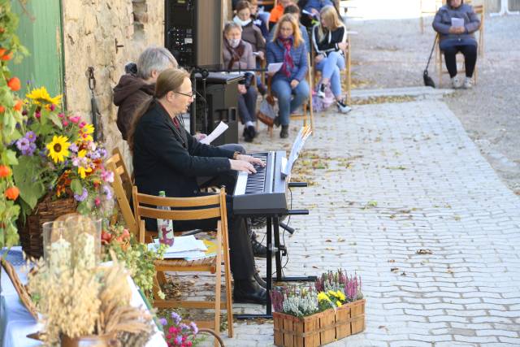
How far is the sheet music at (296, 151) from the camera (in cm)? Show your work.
Edge pixels: (308, 124), (281, 177)
True size: about 33.1 cm
Size in the image = sqrt((308 - 281)^2 + (177 - 124)^2) = 59 px
Focal length: about 1640 px
Distance = focal length * true size / size in the image = 1640 * 33.1 / 59 = 920.1 cm
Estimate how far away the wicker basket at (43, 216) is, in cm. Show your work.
Edge pixels: (72, 197), (27, 255)
True size: about 28.7 cm
Size in the image = sqrt((72 - 27)^2 + (255 - 197)^2) = 73 px
Distance = focal length * true size / size in the image = 1640 * 28.7 / 73 = 644.8 cm
